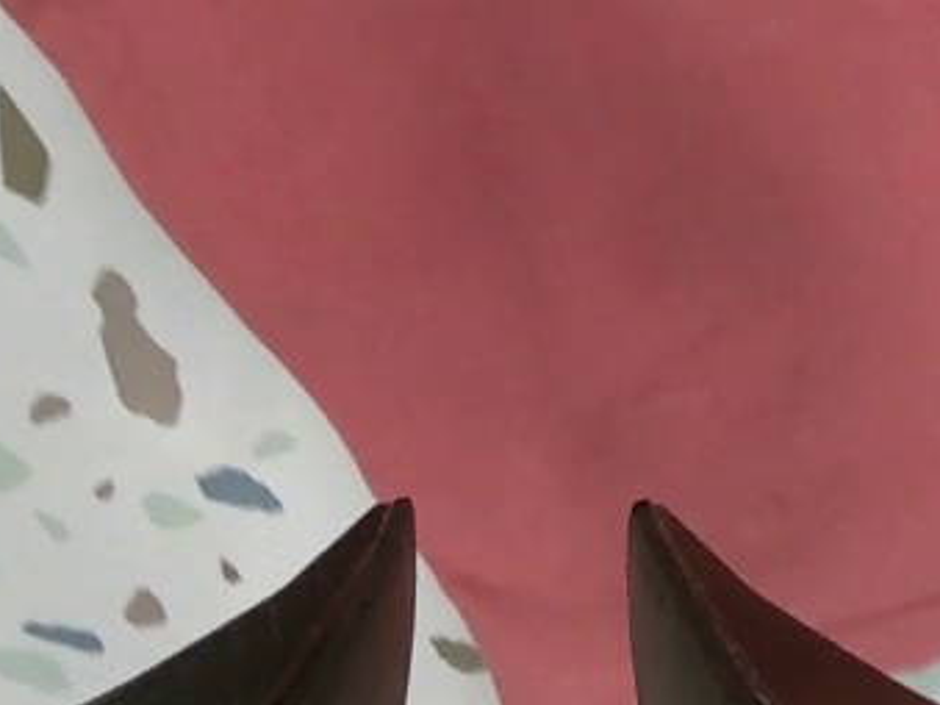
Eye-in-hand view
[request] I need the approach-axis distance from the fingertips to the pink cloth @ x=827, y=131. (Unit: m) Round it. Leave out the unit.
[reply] 0.06
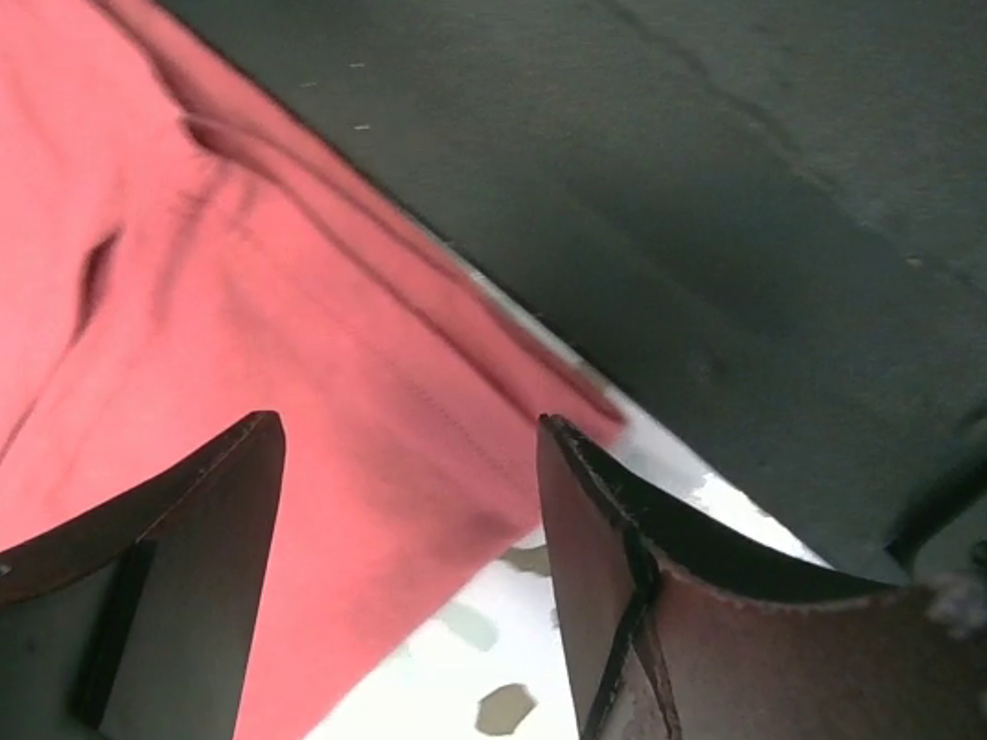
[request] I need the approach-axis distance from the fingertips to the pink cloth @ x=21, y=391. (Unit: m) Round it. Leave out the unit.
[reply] 0.05
